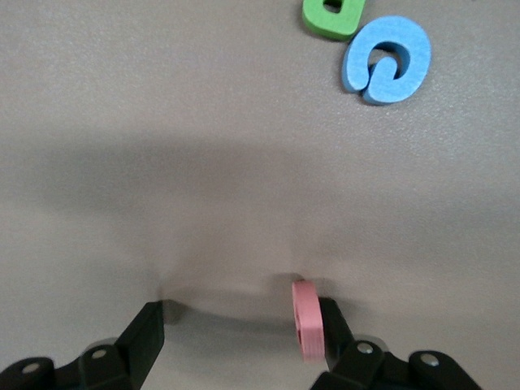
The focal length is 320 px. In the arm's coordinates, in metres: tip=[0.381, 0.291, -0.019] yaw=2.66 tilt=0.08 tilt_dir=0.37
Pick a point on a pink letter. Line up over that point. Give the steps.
Pink letter: pixel (307, 319)
Going straight down, the gripper lands at: (241, 310)
Offset right in the image: about 0.030 m
Offset up in the image: about 0.018 m (measured in the arm's xy plane; from this camera angle, the point appears below the landing spot)
Image right, in the arm's axes = (cos(yaw), sin(yaw)) = (cos(2.66), sin(2.66)) = (-0.886, 0.463)
Image up, in the arm's axes = (-sin(yaw), cos(yaw)) = (-0.463, -0.886)
Move = offset right * image right + offset up * image up = 0.030 * (-0.886, 0.463) + 0.018 * (-0.463, -0.886) = (-0.035, -0.002) m
Goal = tip + move = (0.381, 0.291) + (-0.035, -0.002) = (0.346, 0.289) m
Length of the move = sqrt((-0.035)^2 + (-0.002)^2) = 0.035 m
Lined up already (within 0.02 m)? 0.035 >= 0.02, so no
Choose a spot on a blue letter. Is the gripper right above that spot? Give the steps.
Blue letter: pixel (386, 58)
Going straight down, the gripper lands at: (241, 310)
Offset right in the image: about 0.062 m
Offset up in the image: about 0.117 m
Image right, in the arm's axes = (cos(yaw), sin(yaw)) = (cos(2.66), sin(2.66)) = (-0.886, 0.463)
Image up, in the arm's axes = (-sin(yaw), cos(yaw)) = (-0.463, -0.886)
Move = offset right * image right + offset up * image up = 0.062 * (-0.886, 0.463) + 0.117 * (-0.463, -0.886) = (-0.109, -0.075) m
Goal = tip + move = (0.381, 0.291) + (-0.109, -0.075) = (0.272, 0.216) m
Length of the move = sqrt((-0.109)^2 + (-0.075)^2) = 0.132 m
Lined up (within 0.02 m)? 0.132 >= 0.02, so no
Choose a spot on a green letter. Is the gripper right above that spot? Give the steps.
Green letter: pixel (332, 16)
Going straight down, the gripper lands at: (241, 310)
Offset right in the image: about 0.040 m
Offset up in the image: about 0.133 m
Image right, in the arm's axes = (cos(yaw), sin(yaw)) = (cos(2.66), sin(2.66)) = (-0.886, 0.463)
Image up, in the arm's axes = (-sin(yaw), cos(yaw)) = (-0.463, -0.886)
Move = offset right * image right + offset up * image up = 0.040 * (-0.886, 0.463) + 0.133 * (-0.463, -0.886) = (-0.097, -0.099) m
Goal = tip + move = (0.381, 0.291) + (-0.097, -0.099) = (0.284, 0.192) m
Length of the move = sqrt((-0.097)^2 + (-0.099)^2) = 0.139 m
Lined up (within 0.02 m)? 0.139 >= 0.02, so no
